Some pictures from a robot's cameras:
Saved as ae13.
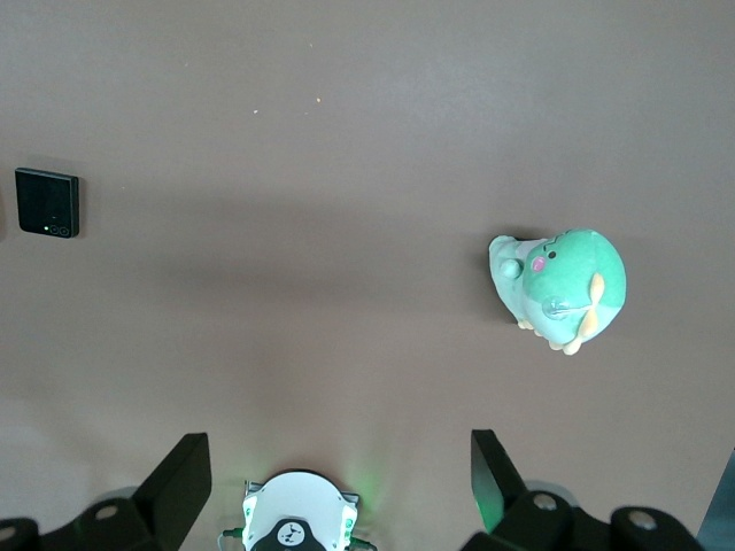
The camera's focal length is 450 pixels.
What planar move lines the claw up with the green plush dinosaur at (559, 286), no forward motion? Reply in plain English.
Slide 0.203 meters to the right and 0.018 meters up.

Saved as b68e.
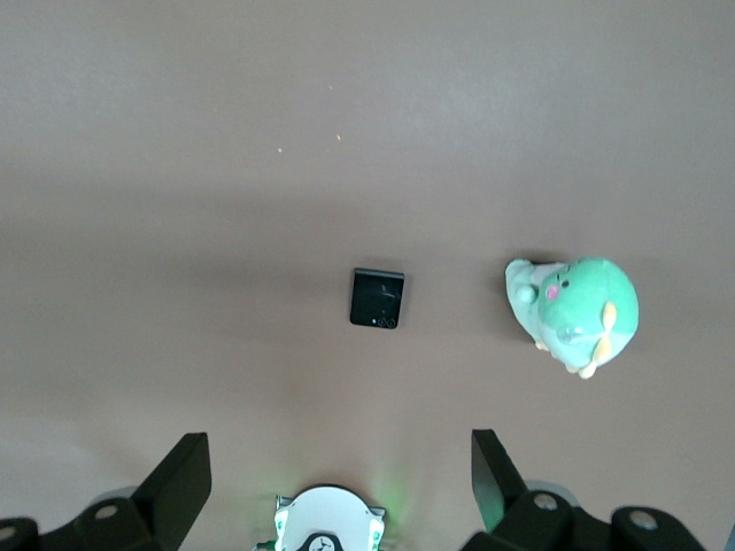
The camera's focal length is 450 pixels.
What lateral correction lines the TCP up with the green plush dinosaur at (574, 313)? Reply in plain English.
Just about 0.228 meters to the right.

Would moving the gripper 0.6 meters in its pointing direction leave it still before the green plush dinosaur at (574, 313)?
no

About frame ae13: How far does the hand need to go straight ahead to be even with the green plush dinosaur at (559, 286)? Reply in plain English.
About 0.282 meters along the axis.

